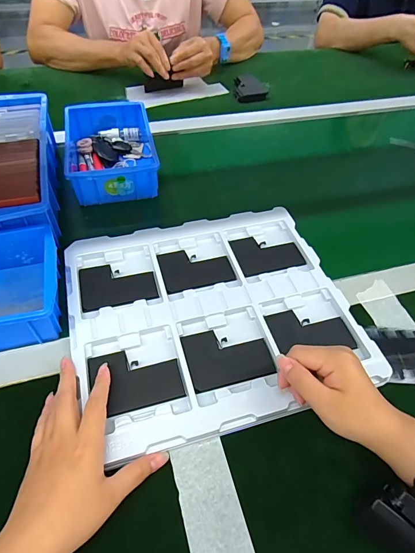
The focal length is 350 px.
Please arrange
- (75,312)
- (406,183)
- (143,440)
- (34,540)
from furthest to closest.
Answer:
(406,183) > (75,312) > (143,440) > (34,540)

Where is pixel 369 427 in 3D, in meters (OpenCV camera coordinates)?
(0.135, 0.126, 0.294)

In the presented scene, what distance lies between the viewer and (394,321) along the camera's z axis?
442 millimetres

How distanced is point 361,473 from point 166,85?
2.647ft

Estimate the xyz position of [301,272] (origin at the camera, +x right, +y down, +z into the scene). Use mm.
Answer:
(122, -5, 460)

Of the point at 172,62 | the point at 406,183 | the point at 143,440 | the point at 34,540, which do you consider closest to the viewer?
the point at 34,540

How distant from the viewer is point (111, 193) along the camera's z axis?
0.54 meters

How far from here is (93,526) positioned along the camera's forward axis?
27.1cm

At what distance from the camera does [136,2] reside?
92.8cm

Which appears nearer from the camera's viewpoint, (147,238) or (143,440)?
(143,440)

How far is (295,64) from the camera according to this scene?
35.99 inches

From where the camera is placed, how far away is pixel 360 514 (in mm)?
307

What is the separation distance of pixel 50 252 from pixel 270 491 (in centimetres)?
34.2

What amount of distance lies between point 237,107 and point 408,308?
1.861ft

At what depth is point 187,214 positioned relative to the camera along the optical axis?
1.872ft

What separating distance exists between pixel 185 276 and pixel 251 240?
0.12 m

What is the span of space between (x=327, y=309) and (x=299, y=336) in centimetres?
5.4

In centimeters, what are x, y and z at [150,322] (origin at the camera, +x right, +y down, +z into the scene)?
(-6.5, 5.2, 40.2)

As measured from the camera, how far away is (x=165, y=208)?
0.57m

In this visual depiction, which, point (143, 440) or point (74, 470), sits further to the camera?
point (143, 440)

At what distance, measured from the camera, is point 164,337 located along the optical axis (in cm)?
39.7

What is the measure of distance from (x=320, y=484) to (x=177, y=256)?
30.4 centimetres

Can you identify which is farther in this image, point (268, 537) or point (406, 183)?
point (406, 183)
